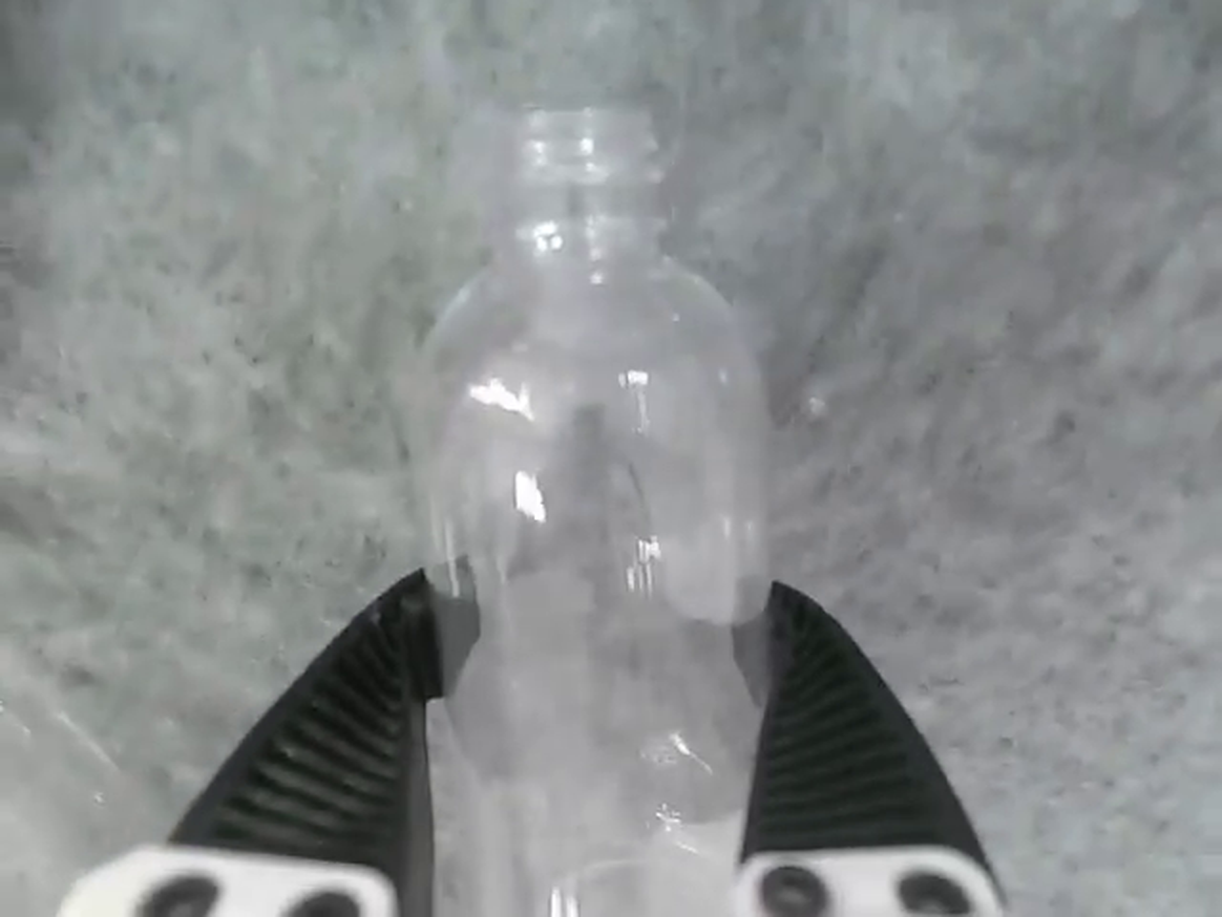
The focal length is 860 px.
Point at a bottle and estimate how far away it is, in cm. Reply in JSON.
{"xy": [587, 428], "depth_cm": 12.6}
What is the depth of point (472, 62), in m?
0.119
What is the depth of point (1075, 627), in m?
0.155
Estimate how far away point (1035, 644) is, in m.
0.157
